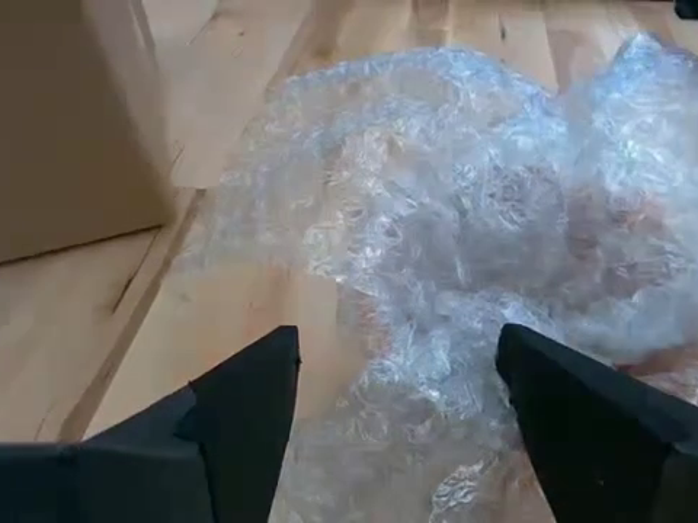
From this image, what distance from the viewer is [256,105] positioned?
0.323m

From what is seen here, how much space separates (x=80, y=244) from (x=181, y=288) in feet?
0.224

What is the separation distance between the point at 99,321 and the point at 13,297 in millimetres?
50

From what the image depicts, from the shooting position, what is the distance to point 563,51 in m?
0.357

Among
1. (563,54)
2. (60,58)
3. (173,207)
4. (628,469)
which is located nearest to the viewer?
(628,469)

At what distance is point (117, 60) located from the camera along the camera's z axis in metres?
0.220

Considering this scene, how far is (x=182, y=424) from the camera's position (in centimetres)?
6.2

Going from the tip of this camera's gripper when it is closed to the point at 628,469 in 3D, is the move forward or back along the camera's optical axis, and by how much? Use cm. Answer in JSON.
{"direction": "back", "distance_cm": 4.6}

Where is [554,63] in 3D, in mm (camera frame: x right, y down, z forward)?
(154, -149, 347)

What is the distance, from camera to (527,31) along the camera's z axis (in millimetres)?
377

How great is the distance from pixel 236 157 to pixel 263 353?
0.734 ft

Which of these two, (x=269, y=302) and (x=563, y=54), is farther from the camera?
(x=563, y=54)

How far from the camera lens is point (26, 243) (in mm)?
244

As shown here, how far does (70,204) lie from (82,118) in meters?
0.047

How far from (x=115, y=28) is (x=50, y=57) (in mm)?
47

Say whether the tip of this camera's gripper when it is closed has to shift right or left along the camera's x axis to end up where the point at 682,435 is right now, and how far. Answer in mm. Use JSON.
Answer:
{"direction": "right", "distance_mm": 29}

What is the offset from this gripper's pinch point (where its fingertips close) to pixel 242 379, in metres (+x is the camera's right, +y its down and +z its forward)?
(-0.031, -0.001, -0.032)

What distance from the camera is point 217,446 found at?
2.43 inches

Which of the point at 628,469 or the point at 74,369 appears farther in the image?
the point at 74,369

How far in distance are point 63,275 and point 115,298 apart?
1.37 inches

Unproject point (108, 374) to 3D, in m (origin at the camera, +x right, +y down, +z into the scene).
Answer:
(-0.104, 0.049, 0.205)

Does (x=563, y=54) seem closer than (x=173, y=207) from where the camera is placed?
No

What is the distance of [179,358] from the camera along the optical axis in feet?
0.683

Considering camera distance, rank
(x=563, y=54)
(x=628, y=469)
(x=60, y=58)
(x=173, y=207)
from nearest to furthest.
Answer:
(x=628, y=469) < (x=60, y=58) < (x=173, y=207) < (x=563, y=54)

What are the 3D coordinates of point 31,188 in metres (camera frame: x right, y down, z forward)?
(-0.151, -0.035, 0.227)

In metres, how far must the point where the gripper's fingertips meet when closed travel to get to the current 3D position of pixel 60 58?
0.189

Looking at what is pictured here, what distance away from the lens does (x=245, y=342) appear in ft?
0.695
